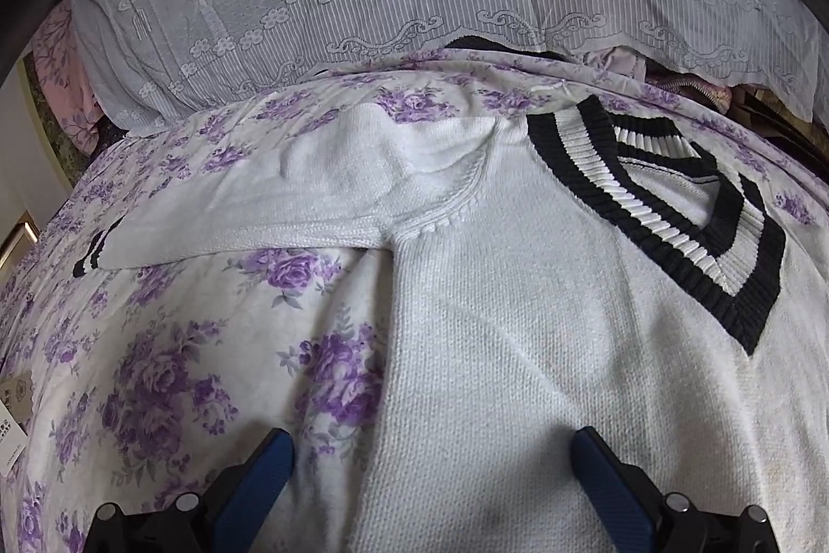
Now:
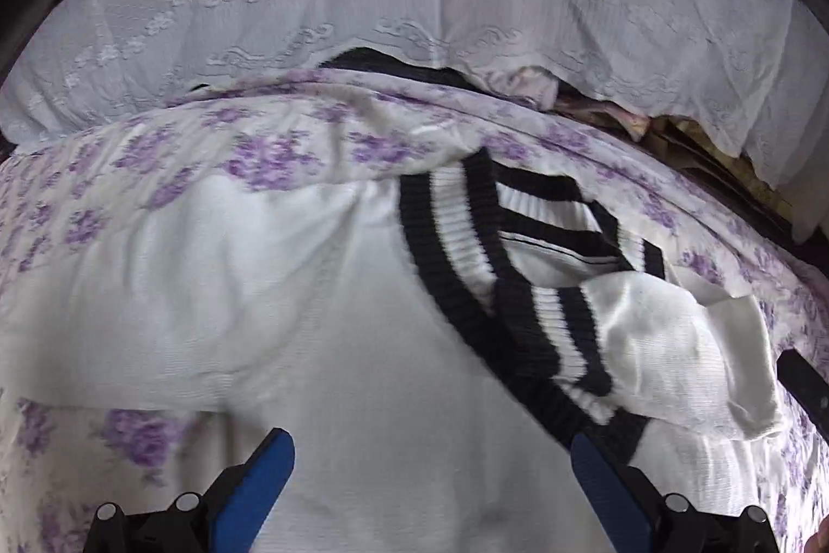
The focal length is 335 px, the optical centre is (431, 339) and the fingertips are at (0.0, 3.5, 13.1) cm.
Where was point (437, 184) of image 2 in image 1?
[559, 121]
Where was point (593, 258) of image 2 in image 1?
[699, 178]
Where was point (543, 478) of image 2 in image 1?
[687, 320]
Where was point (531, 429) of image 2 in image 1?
[670, 284]
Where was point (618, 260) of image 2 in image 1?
[720, 178]
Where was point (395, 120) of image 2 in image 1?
[514, 81]
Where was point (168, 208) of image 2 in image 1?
[323, 128]
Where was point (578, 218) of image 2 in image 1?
[680, 148]
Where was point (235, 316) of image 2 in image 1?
[396, 184]
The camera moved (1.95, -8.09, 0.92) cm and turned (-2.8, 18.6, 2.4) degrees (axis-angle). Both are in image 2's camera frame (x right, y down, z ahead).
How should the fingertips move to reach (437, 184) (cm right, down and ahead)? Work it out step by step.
Same point in image 1: (559, 121)
Lens distortion: too large to triangulate
Depth ≈ 21.5 cm
Right of the camera ≈ 0.4 cm
Down from the camera ≈ -10.7 cm
From the fingertips = (right, down, depth) - fingertips = (0.4, -10.7, 21.5) - (0.0, 3.5, 13.1) = (0.4, -14.2, 8.4) cm
If I closed now, would that point be between the fingertips? no
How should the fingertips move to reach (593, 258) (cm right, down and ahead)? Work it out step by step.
Same point in image 1: (699, 178)
Lens distortion: too large to triangulate
Depth ≈ 21.0 cm
Right of the camera ≈ 11.4 cm
Down from the camera ≈ -5.6 cm
From the fingertips = (right, down, depth) - fingertips = (11.4, -5.6, 21.0) - (0.0, 3.5, 13.1) = (11.4, -9.1, 7.9) cm
If I closed now, would that point be between the fingertips? no
